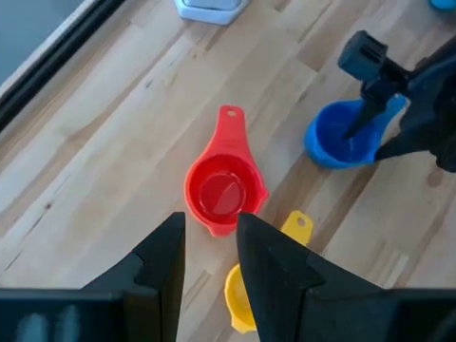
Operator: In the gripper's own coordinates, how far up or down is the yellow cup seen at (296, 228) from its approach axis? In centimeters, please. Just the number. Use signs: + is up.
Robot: -11.7
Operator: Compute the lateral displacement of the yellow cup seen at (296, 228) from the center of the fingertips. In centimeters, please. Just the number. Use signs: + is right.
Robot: 11.1
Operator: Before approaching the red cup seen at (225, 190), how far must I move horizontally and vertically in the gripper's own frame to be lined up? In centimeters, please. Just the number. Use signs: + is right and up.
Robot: (3.6, -8.8)
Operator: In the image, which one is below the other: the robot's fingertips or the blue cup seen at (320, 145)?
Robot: the robot's fingertips
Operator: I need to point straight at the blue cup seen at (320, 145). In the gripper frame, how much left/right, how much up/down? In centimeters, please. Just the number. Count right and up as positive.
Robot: (14.0, -3.3)
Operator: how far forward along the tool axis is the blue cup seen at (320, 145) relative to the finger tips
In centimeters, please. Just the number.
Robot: 23.8
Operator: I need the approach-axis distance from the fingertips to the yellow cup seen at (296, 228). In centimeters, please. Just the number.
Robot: 20.2
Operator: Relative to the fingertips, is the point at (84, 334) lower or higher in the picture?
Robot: lower
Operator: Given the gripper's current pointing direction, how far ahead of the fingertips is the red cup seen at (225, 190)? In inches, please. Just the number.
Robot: 9.5
